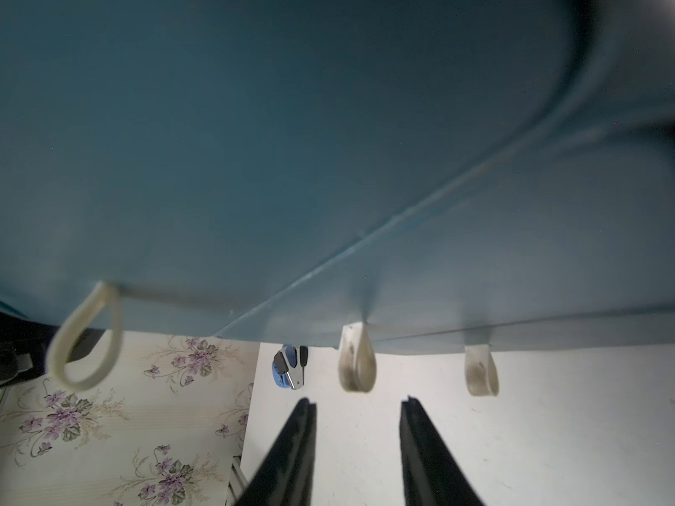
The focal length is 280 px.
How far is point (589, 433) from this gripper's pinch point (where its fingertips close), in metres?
0.12

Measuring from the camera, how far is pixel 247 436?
54.1cm

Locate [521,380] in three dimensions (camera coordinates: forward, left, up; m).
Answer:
(0.154, -0.103, -0.066)

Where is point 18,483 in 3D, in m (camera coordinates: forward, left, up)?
(0.471, 0.502, -0.338)

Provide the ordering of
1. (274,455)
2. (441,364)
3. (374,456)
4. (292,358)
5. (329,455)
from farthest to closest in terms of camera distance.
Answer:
(292,358) → (329,455) → (374,456) → (441,364) → (274,455)

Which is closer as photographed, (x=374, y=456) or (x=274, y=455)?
(x=274, y=455)

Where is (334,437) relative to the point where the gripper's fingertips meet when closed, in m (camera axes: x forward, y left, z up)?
(0.202, 0.007, -0.130)

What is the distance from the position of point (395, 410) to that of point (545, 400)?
0.387 ft

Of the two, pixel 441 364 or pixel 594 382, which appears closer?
pixel 594 382

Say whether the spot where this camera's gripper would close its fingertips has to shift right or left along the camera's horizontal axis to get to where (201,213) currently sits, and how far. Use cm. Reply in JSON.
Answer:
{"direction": "left", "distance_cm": 2.7}

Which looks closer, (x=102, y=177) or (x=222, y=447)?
(x=102, y=177)

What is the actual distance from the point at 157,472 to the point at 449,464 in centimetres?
68.5

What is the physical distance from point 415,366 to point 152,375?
0.56 metres

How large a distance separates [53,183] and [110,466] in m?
0.69

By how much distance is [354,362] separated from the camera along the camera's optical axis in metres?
0.11

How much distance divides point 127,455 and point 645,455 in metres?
0.71

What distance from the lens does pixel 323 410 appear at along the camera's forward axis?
1.075 feet

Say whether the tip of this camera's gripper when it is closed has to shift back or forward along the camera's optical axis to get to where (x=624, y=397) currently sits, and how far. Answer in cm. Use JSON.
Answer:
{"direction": "forward", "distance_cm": 2.2}

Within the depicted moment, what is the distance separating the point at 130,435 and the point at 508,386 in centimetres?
65.3

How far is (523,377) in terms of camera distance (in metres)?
0.15

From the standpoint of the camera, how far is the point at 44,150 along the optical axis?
0.04 m

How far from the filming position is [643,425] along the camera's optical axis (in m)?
0.11

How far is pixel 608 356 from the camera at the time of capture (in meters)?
0.12

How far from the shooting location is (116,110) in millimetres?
38

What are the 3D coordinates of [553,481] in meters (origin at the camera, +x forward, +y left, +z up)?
(0.133, -0.104, -0.103)

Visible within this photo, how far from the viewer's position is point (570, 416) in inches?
5.19

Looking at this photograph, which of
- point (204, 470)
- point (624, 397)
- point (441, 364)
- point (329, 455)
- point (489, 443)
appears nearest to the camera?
point (624, 397)
